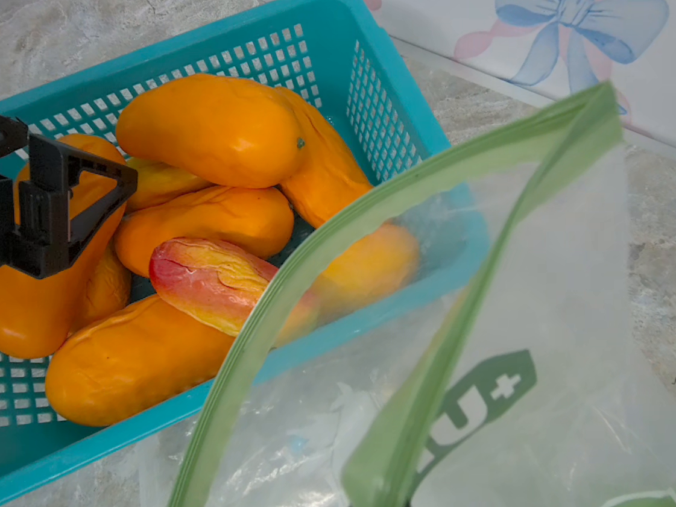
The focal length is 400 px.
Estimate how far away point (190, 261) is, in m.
0.274
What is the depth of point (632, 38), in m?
0.359
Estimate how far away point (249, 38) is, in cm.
33.7
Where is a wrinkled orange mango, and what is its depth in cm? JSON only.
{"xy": [240, 216], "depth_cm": 31.3}
